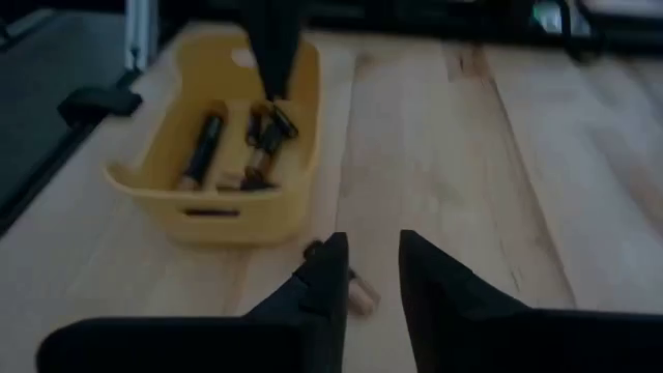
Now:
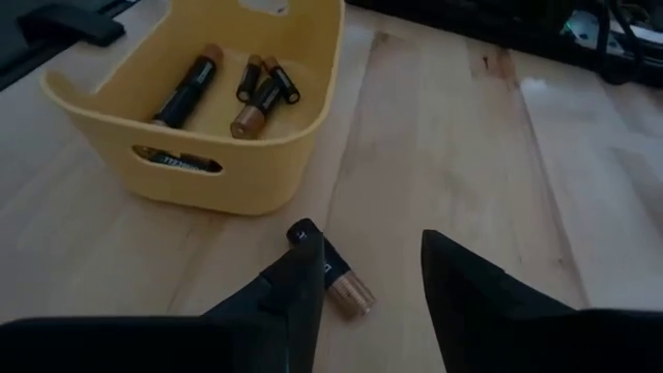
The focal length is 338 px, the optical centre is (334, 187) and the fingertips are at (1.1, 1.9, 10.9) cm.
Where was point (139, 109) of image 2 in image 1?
[170, 170]
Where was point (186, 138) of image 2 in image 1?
[218, 200]
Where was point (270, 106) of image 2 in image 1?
[275, 146]
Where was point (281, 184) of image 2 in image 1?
[291, 215]
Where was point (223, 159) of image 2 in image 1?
[244, 208]
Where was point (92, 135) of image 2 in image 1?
[147, 206]
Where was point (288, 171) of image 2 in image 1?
[295, 206]
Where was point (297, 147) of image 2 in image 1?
[299, 190]
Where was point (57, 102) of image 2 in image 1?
[119, 187]
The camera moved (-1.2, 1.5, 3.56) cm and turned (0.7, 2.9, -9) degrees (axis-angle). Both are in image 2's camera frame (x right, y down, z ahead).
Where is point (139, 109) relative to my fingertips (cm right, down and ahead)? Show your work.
Match in image 1: (170, 170)
Lens distortion: small
With the camera's turn undone = (170, 170) rotated by (-0.7, -2.9, 9) degrees = (153, 146)
Shift in y = 146 - 109 = 37 px
Pixels from centre = 146 - 187 = -41 px
Depth = (focal length · move down - pixels from centre · move ahead) / shift = (338 · 1.5 - (-41) · 3.56) / 37 = (507 - (-145.96)) / 37 = 652.96 / 37 = 17.6 cm
Right of the camera ≈ -10.3 cm
Down from the camera ≈ -4.1 cm
Offset = (right, down, depth) - fingertips = (-10.3, -4.1, 17.6) - (1.1, 1.9, 10.9) = (-11.4, -6.0, 6.7) cm
Is that point where the fingertips would close? no
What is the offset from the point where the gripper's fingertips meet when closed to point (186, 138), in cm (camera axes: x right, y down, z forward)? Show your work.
Match in image 1: (218, 200)
Lens distortion: small
With the camera's turn undone = (218, 200) rotated by (-0.7, -2.9, 9) degrees = (198, 184)
Shift in y = 184 - 138 = 46 px
Pixels from centre = 184 - 187 = -3 px
Depth = (focal length · move down - pixels from centre · move ahead) / shift = (338 · 1.5 - (-3) · 3.56) / 46 = (507 - (-10.68)) / 46 = 517.68 / 46 = 11.3 cm
Right of the camera = (x - centre x) · depth / focal length = (186 - 334) · 11.3 / 338 = -4.9 cm
Down from the camera = (y - centre y) · depth / focal length = (138 - 187) · 11.3 / 338 = -1.6 cm
Offset = (right, down, depth) - fingertips = (-4.9, -1.6, 11.3) - (1.1, 1.9, 10.9) = (-6.0, -3.5, 0.4) cm
Is that point where the fingertips would close? no
